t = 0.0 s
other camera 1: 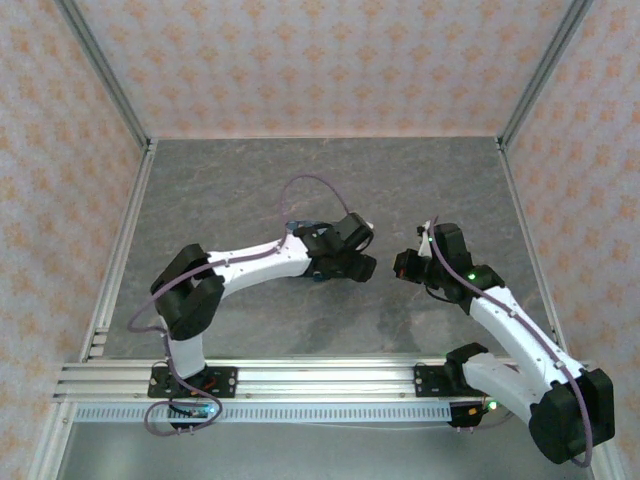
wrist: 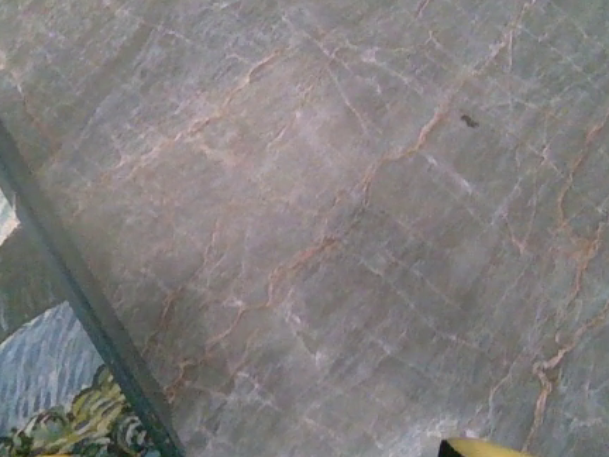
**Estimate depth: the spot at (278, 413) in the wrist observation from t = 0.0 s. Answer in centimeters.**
17.3 cm

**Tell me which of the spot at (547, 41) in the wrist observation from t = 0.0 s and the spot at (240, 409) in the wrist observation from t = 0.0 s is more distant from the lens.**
The spot at (547, 41) in the wrist observation from t = 0.0 s

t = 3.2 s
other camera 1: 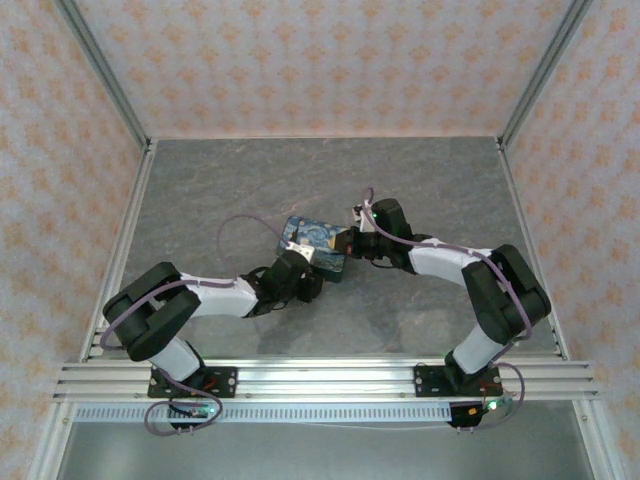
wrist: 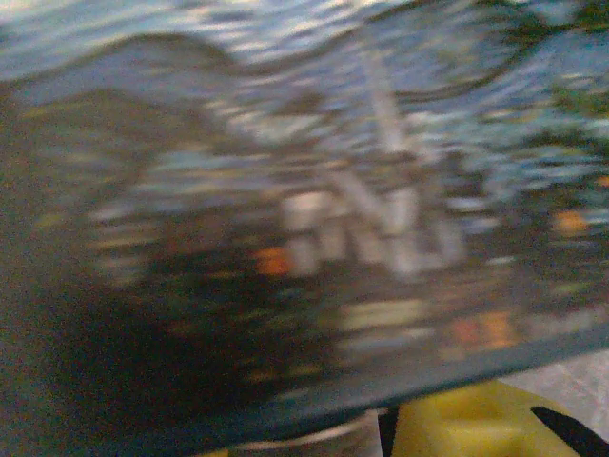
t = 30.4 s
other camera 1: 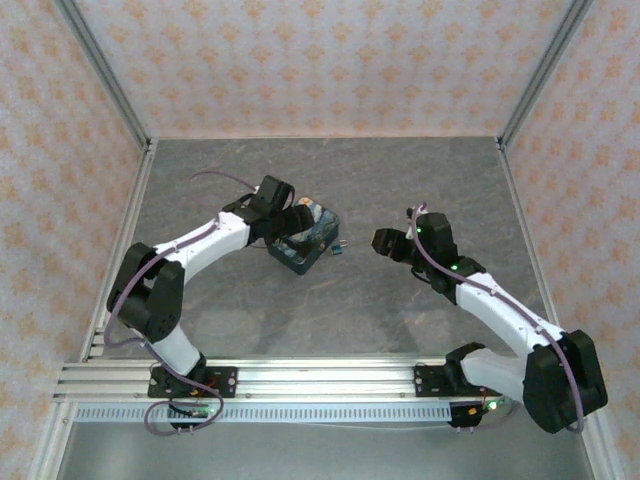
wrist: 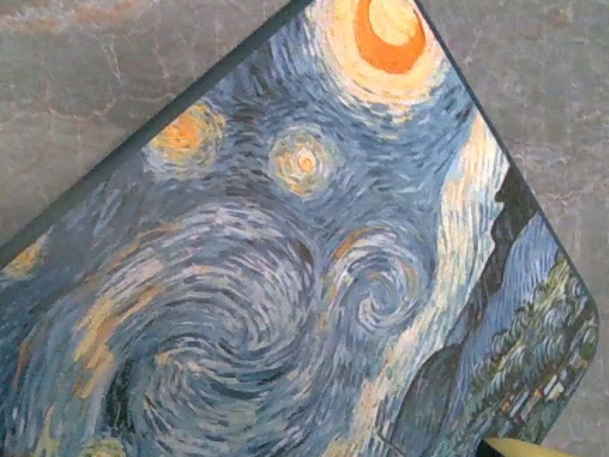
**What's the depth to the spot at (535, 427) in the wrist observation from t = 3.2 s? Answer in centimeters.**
5.7 cm

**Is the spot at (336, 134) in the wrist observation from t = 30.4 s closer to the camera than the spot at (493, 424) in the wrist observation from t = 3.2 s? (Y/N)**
N

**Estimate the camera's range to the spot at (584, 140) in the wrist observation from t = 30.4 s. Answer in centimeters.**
28.4 cm

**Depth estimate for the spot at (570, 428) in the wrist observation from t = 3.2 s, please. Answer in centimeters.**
5.7 cm

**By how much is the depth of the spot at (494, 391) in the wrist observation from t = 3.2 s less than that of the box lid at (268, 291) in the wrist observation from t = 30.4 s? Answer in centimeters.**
4.1 cm

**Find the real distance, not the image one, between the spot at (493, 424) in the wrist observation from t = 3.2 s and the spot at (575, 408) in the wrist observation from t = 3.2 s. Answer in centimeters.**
9.1 cm

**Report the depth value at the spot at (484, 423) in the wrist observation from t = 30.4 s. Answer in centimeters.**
14.1 cm

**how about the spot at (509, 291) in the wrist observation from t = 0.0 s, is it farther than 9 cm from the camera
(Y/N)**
Y

